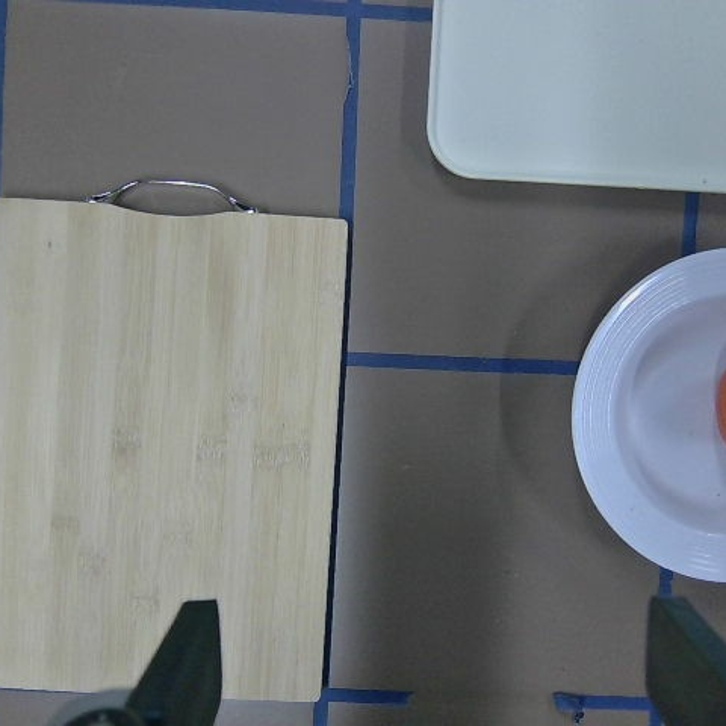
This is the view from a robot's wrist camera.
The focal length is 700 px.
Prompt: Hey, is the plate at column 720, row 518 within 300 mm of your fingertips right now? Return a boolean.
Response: false

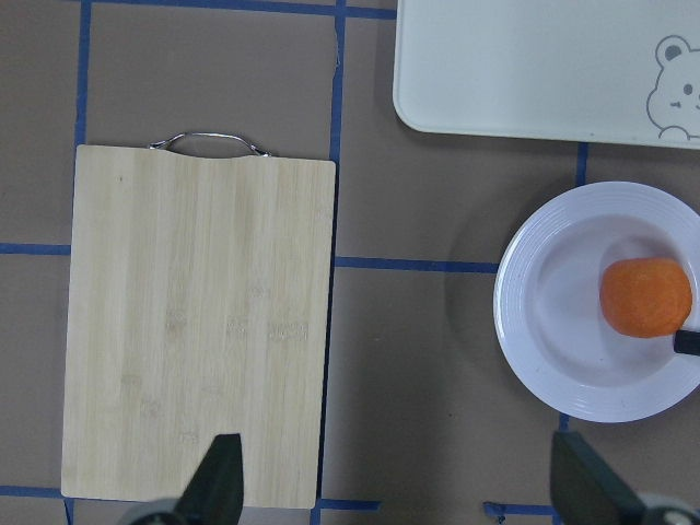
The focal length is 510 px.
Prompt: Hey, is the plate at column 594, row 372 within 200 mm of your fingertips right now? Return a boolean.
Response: false

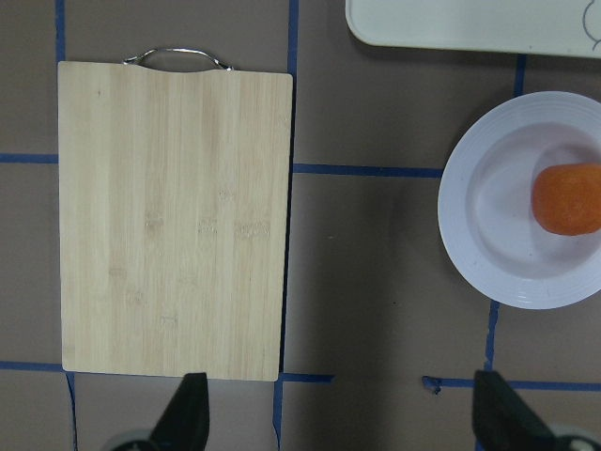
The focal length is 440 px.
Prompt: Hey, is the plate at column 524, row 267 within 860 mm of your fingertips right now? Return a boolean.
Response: true

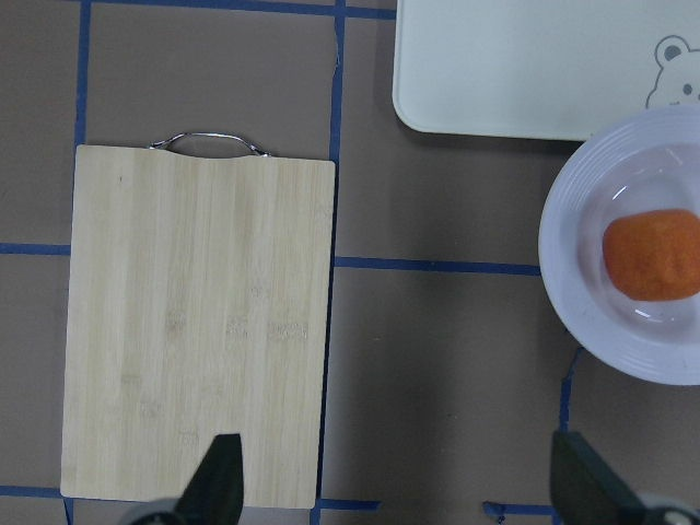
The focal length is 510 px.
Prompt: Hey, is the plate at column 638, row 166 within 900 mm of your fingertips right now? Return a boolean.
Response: true

